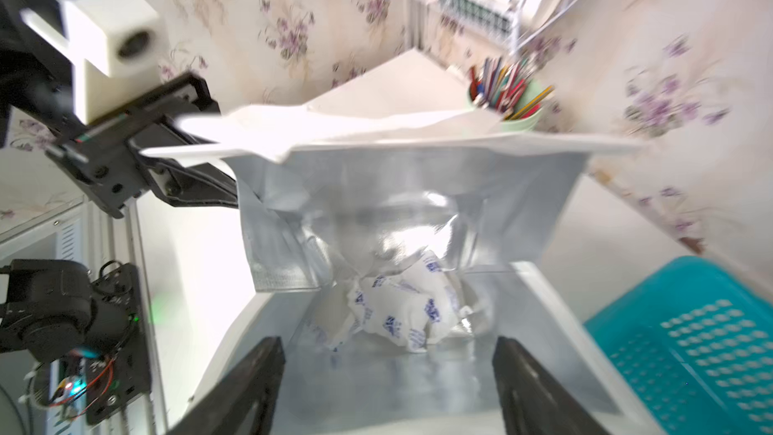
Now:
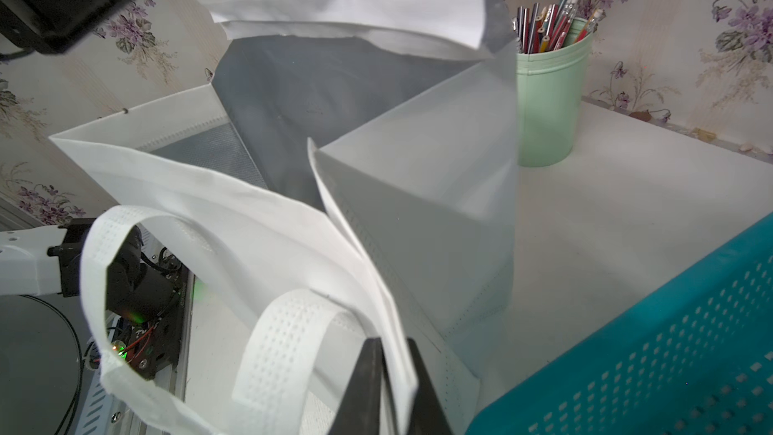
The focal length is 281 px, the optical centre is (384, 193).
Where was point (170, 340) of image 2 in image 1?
[138, 371]
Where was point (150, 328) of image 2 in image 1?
[110, 360]
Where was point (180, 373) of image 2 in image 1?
[156, 402]
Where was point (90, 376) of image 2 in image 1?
[41, 415]
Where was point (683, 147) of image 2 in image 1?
[588, 189]
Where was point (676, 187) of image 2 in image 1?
[579, 227]
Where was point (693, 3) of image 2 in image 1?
[616, 76]
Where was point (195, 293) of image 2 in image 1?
[154, 316]
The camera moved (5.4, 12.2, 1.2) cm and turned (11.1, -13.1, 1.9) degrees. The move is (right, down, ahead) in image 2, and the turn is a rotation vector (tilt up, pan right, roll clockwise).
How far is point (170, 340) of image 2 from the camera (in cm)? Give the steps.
In image 1: (138, 371)
Lens distortion: small, but non-square pixels can throw off triangulation
Depth ≈ 37.5 cm
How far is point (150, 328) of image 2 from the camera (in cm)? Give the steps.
In image 1: (110, 360)
Lens distortion: small, but non-square pixels can throw off triangulation
Depth ≈ 39.0 cm
